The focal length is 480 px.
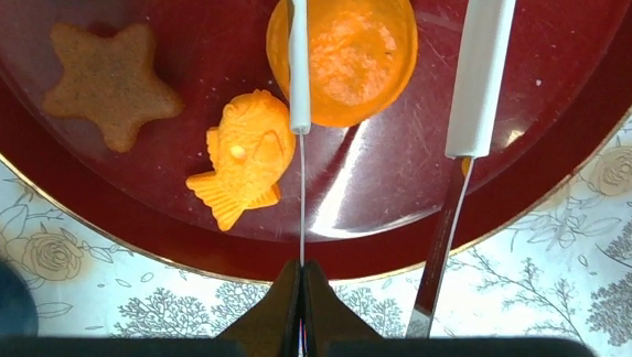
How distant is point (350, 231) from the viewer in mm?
229

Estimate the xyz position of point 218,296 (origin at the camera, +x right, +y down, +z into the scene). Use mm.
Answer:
(-50, 61, 239)

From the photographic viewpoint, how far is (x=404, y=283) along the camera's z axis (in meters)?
0.25

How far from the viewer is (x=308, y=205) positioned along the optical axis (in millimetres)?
223

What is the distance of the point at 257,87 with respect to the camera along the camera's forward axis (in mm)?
203

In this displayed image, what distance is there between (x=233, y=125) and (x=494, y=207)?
122 mm

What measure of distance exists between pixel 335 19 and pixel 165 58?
0.240 feet

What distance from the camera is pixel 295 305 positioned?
10.2 centimetres

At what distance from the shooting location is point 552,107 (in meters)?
0.22

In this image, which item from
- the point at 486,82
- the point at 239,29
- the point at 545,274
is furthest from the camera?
the point at 545,274

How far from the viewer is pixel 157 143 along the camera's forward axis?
0.677 ft

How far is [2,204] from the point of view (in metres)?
0.21

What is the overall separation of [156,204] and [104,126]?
4.4cm

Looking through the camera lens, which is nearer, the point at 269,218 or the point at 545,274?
the point at 269,218

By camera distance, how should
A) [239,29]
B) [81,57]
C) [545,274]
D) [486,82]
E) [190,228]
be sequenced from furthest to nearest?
[545,274], [190,228], [239,29], [81,57], [486,82]

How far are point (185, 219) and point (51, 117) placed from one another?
0.232 ft

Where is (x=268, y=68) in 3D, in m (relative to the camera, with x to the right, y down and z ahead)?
(-0.020, -0.046, 0.201)

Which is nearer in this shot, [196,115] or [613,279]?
[196,115]

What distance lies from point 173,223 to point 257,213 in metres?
0.04

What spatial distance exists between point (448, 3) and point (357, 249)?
11.4 cm

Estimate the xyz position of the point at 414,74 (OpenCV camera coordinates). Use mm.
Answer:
(42, -45, 209)

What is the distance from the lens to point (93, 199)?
0.20 m

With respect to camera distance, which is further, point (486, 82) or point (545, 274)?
point (545, 274)
